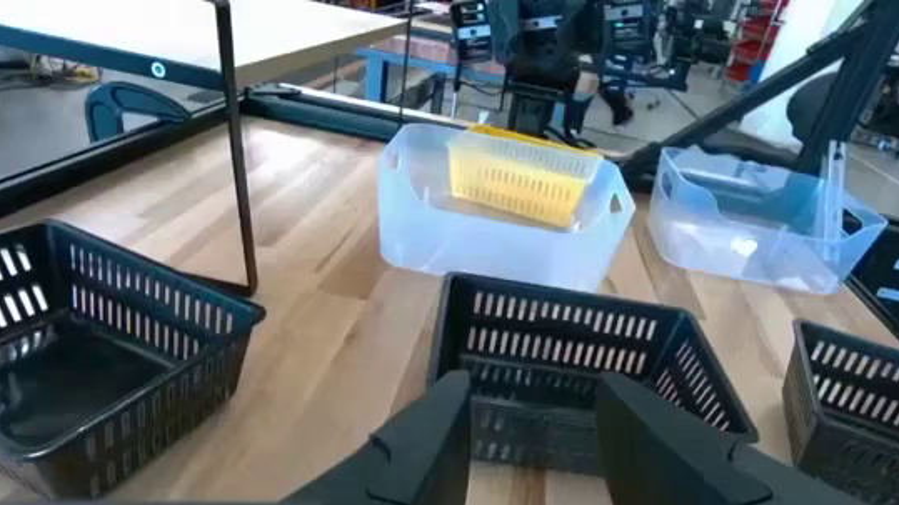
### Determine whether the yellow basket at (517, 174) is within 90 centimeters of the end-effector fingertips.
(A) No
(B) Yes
B

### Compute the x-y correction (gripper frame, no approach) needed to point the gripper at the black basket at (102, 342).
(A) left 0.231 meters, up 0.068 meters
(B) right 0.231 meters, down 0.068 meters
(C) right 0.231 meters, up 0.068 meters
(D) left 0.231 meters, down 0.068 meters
D

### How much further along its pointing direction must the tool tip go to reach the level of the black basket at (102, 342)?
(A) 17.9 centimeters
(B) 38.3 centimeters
A

